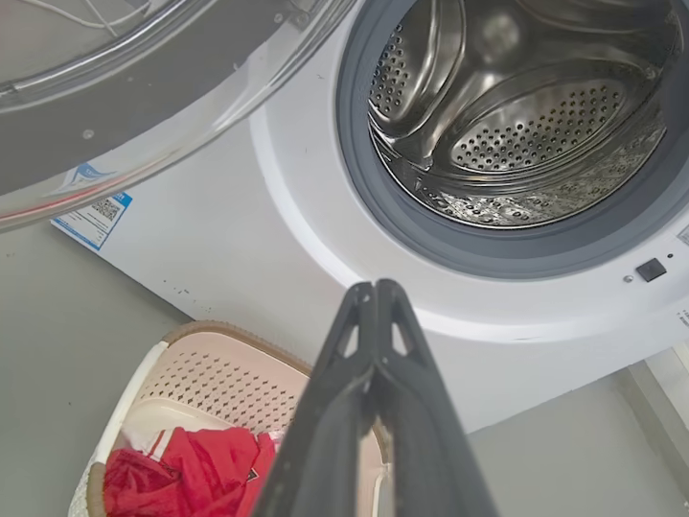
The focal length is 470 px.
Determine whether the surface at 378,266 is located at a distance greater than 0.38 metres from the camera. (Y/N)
Y.
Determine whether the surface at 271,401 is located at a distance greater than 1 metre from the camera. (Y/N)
N.
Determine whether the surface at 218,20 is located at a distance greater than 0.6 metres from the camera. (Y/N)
N.
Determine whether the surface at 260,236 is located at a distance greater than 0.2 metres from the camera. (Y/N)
Y.
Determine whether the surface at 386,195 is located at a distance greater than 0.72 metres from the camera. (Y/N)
N.
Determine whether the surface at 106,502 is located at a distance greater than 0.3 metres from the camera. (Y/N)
Y.
